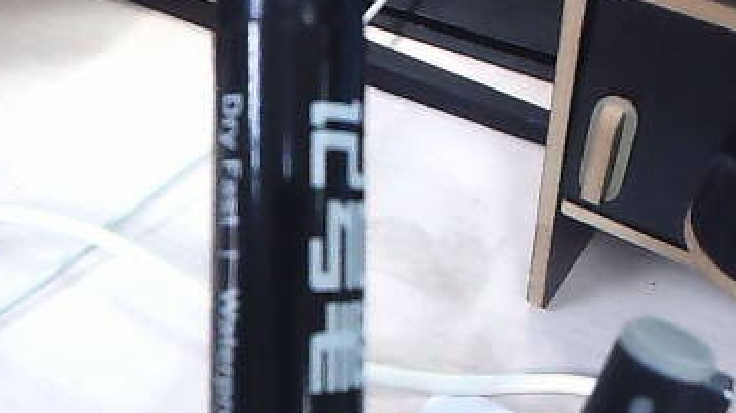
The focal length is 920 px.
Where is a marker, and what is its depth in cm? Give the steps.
Location: (283, 304)
Edges: (215, 279), (363, 282)
Apparent size = √((363 - 215)² + (282 - 279)²) = 148 px
Actual size ≈ 1.5 cm
Distance from the camera = focal length · actual size / apparent size = 920 · 1.5 / 148 = 9.3 cm
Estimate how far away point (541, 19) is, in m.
0.35
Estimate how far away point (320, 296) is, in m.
0.09
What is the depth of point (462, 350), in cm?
25.8
